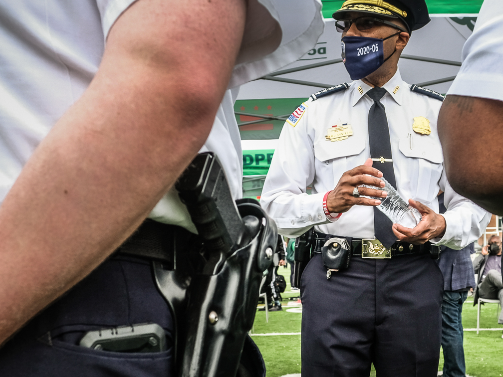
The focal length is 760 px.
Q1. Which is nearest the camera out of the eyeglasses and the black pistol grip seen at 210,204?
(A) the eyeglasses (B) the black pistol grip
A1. (B) the black pistol grip

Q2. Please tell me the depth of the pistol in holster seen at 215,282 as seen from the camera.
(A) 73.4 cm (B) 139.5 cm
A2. (A) 73.4 cm

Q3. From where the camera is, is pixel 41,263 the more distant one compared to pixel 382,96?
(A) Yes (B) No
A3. (B) No

